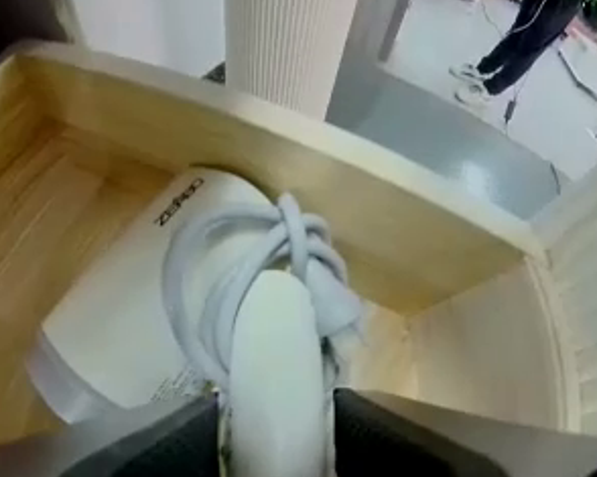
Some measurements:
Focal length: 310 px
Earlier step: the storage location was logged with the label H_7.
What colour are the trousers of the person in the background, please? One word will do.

Black

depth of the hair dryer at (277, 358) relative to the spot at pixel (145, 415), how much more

3.1 centimetres

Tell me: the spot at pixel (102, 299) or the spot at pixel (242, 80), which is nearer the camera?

the spot at pixel (102, 299)

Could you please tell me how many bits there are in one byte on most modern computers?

Eight bits

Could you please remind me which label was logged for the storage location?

The storage location was logged with the label H_7.

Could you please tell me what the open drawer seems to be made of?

The drawer seems to be made of light-coloured wood.

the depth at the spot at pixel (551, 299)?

9.8 centimetres

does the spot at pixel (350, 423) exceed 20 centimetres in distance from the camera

no

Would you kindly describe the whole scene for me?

The camera looks down into an open wooden drawer holding a white appliance that looks like a hair dryer, with its cord bundled around it. Dark gripper fingers are at the bottom edge, around the appliance's handle. In the background, a person's legs and some cables can be seen on a pale floor.

